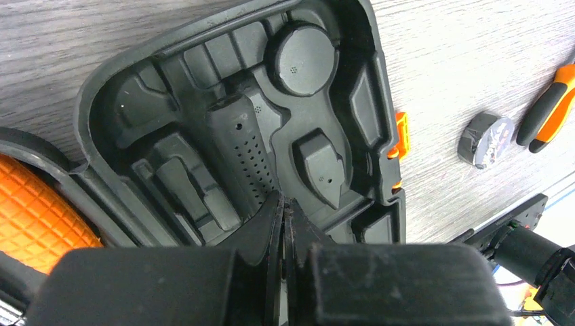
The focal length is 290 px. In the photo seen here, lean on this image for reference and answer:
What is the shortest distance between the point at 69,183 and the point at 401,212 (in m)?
0.202

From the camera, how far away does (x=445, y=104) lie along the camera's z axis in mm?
248

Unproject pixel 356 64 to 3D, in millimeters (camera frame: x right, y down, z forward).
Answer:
(37, -54, 159)

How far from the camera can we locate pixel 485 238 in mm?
385

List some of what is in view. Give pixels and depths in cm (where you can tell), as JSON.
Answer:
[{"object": "orange latch", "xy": [401, 133]}, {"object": "orange textured grip", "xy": [33, 204], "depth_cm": 10.8}]

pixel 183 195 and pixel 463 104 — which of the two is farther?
pixel 463 104

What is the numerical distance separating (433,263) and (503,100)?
329 mm

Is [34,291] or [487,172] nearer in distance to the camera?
[34,291]

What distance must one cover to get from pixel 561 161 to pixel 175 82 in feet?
1.760

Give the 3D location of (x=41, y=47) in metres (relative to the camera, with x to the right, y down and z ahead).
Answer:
(-0.098, -0.046, 0.115)

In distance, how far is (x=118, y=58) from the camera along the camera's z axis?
0.329ft

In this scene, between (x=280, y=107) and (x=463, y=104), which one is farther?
(x=463, y=104)

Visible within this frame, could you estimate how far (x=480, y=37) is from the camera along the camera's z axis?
23.3cm

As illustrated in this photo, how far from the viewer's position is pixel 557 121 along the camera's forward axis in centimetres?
32.9

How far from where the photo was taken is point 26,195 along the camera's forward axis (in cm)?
10.6

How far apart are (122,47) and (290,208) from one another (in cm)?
10.1

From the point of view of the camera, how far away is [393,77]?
207 mm

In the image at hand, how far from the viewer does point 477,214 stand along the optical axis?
1.202 ft
